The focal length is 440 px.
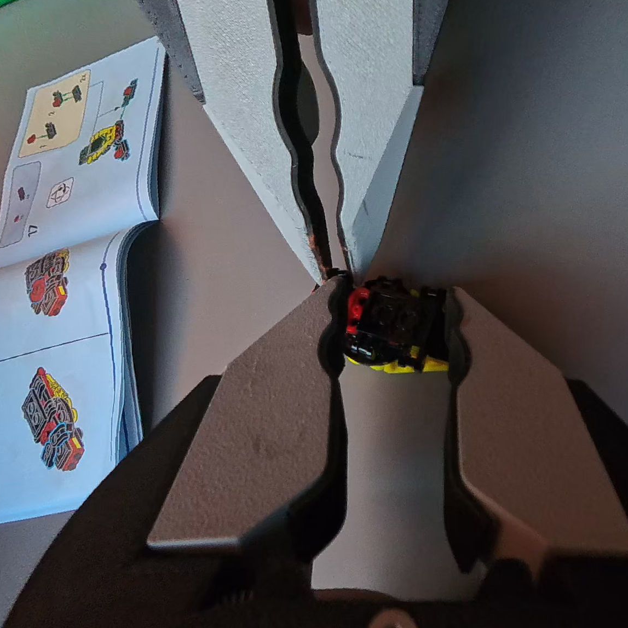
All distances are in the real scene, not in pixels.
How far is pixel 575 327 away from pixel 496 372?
68mm

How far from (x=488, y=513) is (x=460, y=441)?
0.55 inches

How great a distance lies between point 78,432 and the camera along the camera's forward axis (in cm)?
20.0

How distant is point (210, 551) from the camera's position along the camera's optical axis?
0.214ft

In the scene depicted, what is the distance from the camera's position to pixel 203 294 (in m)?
0.210

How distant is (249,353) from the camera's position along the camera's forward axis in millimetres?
105

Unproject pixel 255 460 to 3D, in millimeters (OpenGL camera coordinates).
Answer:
(-9, -25, -78)

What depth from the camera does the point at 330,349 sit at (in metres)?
0.107

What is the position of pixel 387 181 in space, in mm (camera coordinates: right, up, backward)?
(24, 39, -133)

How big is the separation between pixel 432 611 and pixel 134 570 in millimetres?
41

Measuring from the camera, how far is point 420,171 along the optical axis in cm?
18.3

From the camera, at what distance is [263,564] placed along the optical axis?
0.065 metres

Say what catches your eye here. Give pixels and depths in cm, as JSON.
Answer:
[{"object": "partly built lego model", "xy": [393, 331], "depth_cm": 13.7}, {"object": "grey bench", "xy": [583, 203], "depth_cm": 14.7}]

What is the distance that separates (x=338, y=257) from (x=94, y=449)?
125 millimetres

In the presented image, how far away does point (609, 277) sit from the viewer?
0.443 feet
